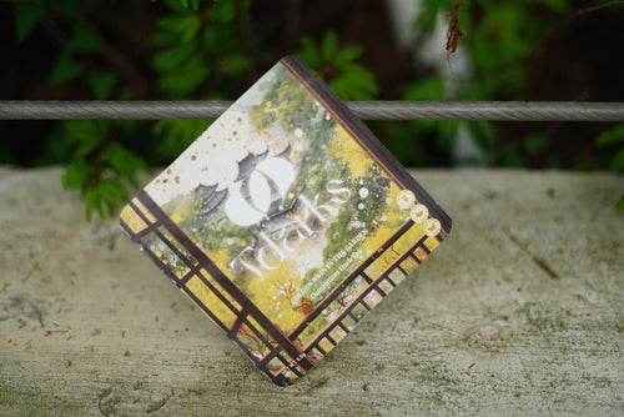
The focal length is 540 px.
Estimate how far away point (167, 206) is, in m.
0.213
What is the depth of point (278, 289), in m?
0.215
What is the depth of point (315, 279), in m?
0.215
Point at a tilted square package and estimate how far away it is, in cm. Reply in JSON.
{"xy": [286, 221], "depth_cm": 21.6}
